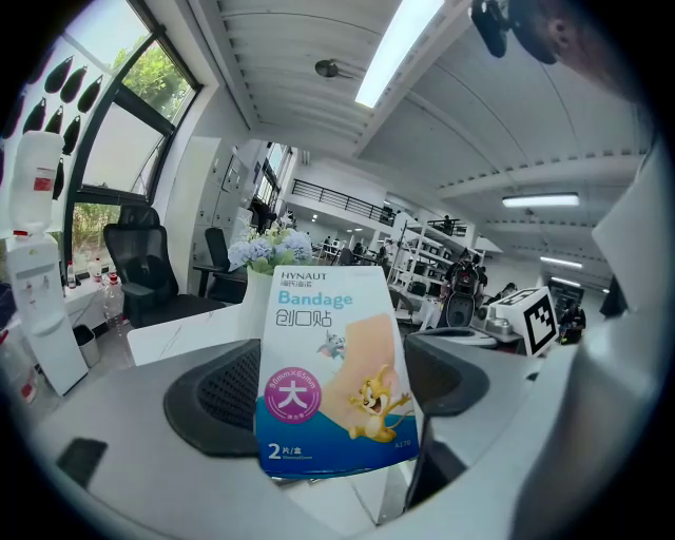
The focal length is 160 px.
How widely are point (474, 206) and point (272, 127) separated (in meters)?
4.430

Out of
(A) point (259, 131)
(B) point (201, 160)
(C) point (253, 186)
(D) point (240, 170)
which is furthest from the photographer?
(C) point (253, 186)

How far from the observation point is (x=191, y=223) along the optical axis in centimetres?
120.4

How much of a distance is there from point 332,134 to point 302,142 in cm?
54.1

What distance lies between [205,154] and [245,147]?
4.999ft

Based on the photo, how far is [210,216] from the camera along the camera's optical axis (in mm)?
1446

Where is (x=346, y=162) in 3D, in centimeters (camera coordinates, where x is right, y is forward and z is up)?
(19.7, 261.9, 189.7)

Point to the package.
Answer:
(334, 368)

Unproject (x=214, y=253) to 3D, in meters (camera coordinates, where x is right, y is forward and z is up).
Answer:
(-1.035, 1.171, 0.107)

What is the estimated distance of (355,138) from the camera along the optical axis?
87.32 inches

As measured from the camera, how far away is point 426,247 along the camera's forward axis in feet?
9.020

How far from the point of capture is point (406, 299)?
7.898ft

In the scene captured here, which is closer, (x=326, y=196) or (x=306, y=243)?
(x=306, y=243)

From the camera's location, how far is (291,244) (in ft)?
0.965

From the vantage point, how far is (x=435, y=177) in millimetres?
2537

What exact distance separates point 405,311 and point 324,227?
13.442 feet

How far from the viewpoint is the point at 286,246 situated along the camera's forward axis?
287 millimetres

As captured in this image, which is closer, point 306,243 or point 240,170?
point 306,243
